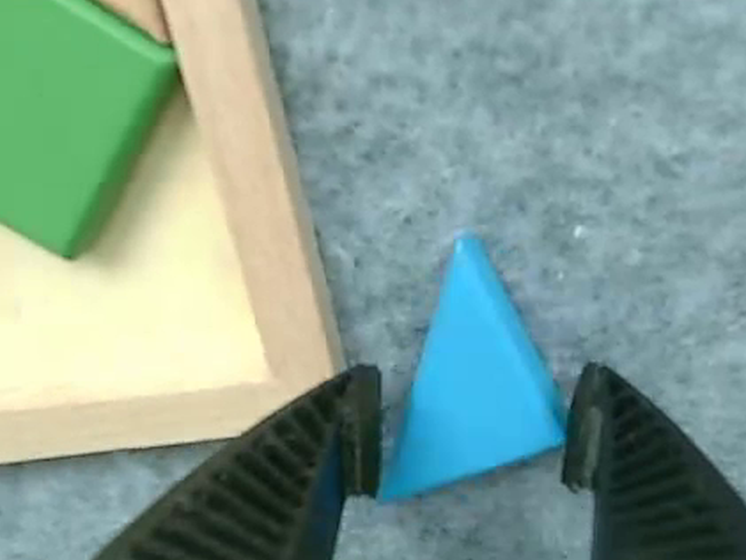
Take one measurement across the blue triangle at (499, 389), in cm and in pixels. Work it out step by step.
Actual size ≈ 2.2 cm
Endpoints: (419, 364), (561, 408)
Size in pixels = √((561 − 419)² + (408 − 364)²) = 149 px
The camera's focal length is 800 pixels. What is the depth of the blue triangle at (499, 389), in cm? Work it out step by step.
Distance from the camera = focal length × actual size / size in pixels = 800 × 2.2 / 149 = 11.8 cm
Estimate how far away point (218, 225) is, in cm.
11.9
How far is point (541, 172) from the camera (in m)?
0.12
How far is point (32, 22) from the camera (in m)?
0.10
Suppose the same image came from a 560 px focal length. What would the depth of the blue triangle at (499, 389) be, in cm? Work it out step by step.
Distance from the camera = focal length × actual size / size in pixels = 560 × 2.2 / 149 = 8.3 cm
